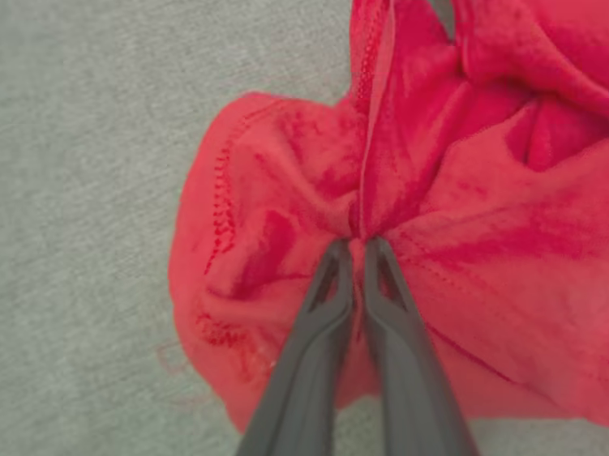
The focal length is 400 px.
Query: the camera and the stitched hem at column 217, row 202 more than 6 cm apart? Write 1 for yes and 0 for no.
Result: 1
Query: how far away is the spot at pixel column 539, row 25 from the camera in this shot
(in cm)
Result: 10.3 cm
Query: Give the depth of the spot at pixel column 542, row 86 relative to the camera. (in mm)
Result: 115 mm
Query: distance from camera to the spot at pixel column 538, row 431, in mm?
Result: 130 mm
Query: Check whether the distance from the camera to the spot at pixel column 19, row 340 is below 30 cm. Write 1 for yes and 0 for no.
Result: 1
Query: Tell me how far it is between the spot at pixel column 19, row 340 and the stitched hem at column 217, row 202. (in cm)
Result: 8.7 cm
